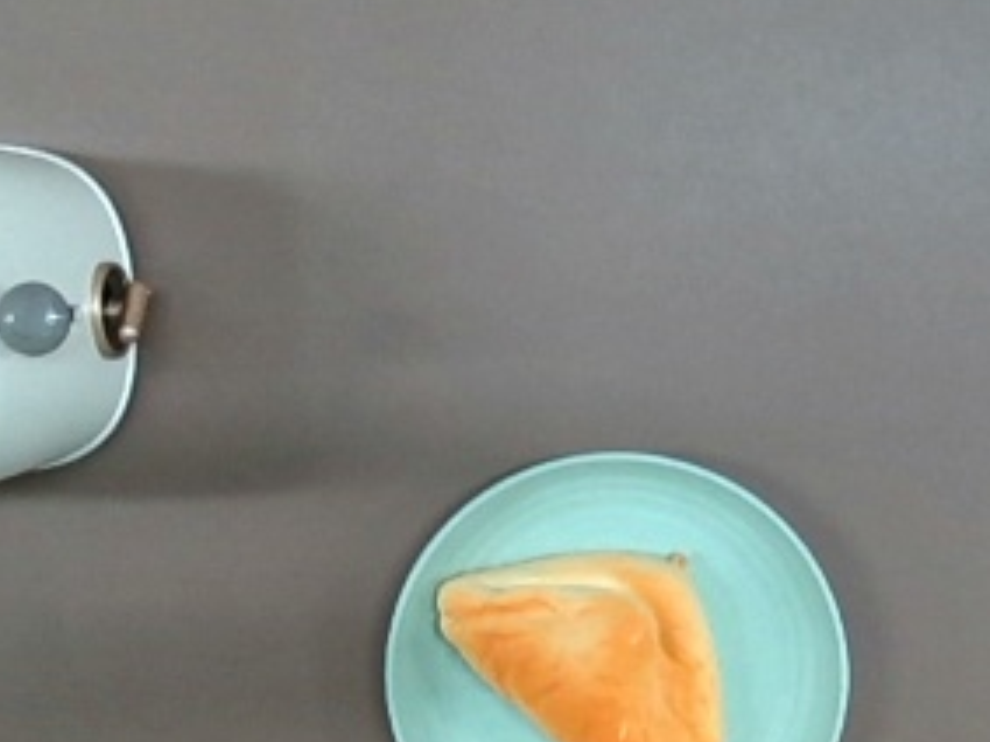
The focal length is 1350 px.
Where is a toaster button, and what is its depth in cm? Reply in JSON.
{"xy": [26, 323], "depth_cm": 44.5}
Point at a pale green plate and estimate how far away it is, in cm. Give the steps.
Pixel: (785, 659)
Endpoints: (383, 675), (848, 675)
Size in pixels = 848 - 383 = 465 px
Physical size ~ 20.2 cm
Depth = focal length * physical size / size in pixels = 1350 * 20.2 / 465 = 58.6 cm
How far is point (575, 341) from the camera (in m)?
0.584
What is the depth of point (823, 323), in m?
0.580
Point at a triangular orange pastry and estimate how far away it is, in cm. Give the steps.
Pixel: (592, 666)
Endpoints: (509, 697), (719, 662)
Size in pixels = sqrt((719 - 509)**2 + (697 - 662)**2) = 213 px
Physical size ~ 9.1 cm
Depth = focal length * physical size / size in pixels = 1350 * 9.1 / 213 = 57.7 cm
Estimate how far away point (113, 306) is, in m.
0.543
